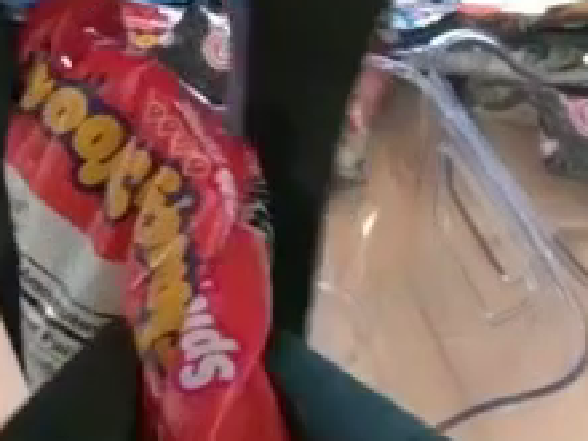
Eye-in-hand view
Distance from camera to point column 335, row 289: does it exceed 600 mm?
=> No
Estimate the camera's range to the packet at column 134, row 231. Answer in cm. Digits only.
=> 10.5
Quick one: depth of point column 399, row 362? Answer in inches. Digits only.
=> 14.8
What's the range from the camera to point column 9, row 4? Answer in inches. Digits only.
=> 4.7
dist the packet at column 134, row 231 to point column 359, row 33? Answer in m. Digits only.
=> 0.046
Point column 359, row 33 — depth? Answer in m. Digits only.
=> 0.128
